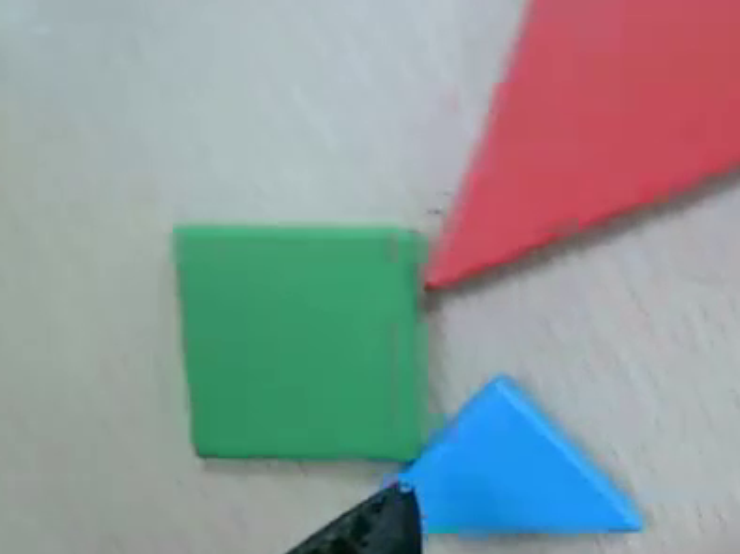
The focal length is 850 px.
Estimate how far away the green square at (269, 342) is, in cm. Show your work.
Physical size ≈ 3.8 cm
Endpoints: (183, 341), (424, 344)
Size in the image = √((424 - 183)² + (344 - 341)²) = 241 px
Distance from the camera = focal length · physical size / size in the image = 850 · 3.8 / 241 = 13.4 cm
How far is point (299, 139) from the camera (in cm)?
13.2
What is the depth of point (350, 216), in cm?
13.5
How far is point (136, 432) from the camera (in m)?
0.14
